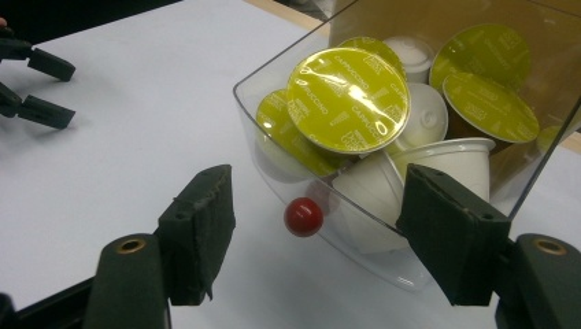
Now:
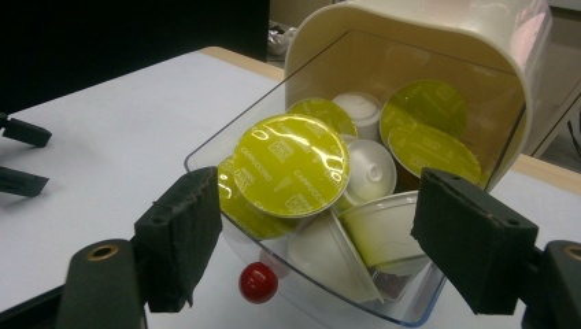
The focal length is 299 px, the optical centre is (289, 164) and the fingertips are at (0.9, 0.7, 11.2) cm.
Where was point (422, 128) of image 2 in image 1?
[478, 78]
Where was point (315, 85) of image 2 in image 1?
[361, 27]
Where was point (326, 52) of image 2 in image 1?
out of view
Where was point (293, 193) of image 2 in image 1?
[350, 129]
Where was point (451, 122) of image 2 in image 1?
[510, 74]
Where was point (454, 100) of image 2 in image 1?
[518, 50]
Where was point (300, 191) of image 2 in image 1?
[357, 127]
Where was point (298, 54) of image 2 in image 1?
out of view
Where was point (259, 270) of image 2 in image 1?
[305, 205]
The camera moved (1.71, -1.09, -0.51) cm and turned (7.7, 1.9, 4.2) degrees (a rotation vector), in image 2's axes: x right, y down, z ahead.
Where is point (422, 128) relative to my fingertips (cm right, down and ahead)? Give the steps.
Match in image 1: (478, 78)
Lens distortion: small
With the camera's turn undone = (478, 78) rotated by (-7.7, -1.9, -4.2) degrees = (454, 109)
Parallax in x = 454 − 422 = 32 px
Pixels from centre = 454 − 289 = 165 px
Depth = (focal length × move right − pixels from centre × move ahead) / parallax = (299 × 1.71 − 165 × (-0.51)) / 32 = (511.29 − (-84.15)) / 32 = 595.44 / 32 = 18.6 cm
Right of the camera = (x − centre x) × depth / focal length = (422 − 289) × 18.6 / 299 = 8.3 cm
Down from the camera = (y − centre y) × depth / focal length = (128 − 164) × 18.6 / 299 = -2.2 cm
Offset = (right, down, depth) − fingertips = (8.3, -2.2, 18.6) − (0.9, 0.7, 11.2) = (7.4, -2.9, 7.4) cm
Would closing now pinch that exact spot? no
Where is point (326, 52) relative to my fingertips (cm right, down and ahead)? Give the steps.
Match in image 1: out of view, so can't triangulate
Depth ≈ 19.4 cm
Right of the camera = (x − centre x) × depth / focal length = (326 − 289) × 19.4 / 299 = 2.4 cm
Down from the camera = (y − centre y) × depth / focal length = (52 − 164) × 19.4 / 299 = -7.3 cm
Offset = (right, down, depth) − fingertips = (2.4, -7.3, 19.4) − (0.9, 0.7, 11.2) = (1.5, -8.0, 8.2) cm
Would closing now pinch that exact spot? no
